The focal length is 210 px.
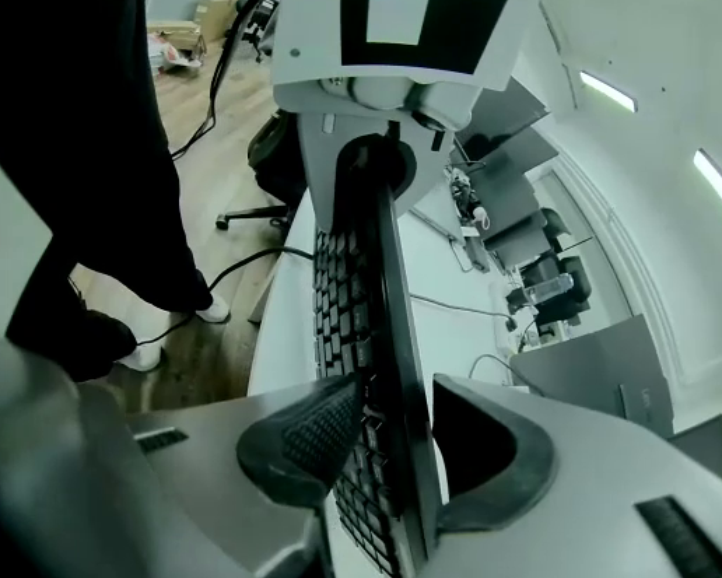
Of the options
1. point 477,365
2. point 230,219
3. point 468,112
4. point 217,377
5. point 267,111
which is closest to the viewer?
point 468,112

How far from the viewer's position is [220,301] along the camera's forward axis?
31.59 inches

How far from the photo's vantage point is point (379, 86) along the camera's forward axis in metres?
0.065

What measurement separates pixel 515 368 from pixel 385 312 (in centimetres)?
55.7

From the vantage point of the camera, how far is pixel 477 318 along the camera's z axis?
1.558 ft

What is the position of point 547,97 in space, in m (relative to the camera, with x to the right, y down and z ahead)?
(3.162, -3.384, 1.931)

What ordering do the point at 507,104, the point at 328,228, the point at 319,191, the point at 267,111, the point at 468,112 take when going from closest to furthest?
the point at 468,112, the point at 319,191, the point at 328,228, the point at 507,104, the point at 267,111

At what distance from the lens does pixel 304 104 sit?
0.266ft

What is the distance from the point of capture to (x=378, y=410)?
0.357ft

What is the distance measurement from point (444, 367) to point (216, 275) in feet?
3.134

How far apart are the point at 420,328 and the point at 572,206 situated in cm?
408.3

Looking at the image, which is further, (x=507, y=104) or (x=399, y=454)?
(x=507, y=104)

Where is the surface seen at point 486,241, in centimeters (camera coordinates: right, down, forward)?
(44.2, -16.6, 65.5)

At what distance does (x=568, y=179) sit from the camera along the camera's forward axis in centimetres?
217.5

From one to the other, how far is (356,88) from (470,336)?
476 mm

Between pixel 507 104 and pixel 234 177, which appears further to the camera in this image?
pixel 234 177

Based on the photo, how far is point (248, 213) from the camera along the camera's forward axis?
86.5 centimetres

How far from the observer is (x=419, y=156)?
11.7cm

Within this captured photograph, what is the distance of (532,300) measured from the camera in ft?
2.667

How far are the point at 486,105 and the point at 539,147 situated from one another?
1.043ft

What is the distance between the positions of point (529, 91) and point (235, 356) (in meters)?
1.528

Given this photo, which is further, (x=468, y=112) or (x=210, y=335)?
(x=210, y=335)

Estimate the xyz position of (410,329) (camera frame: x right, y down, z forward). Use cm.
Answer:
(2.6, 2.2, 10.9)
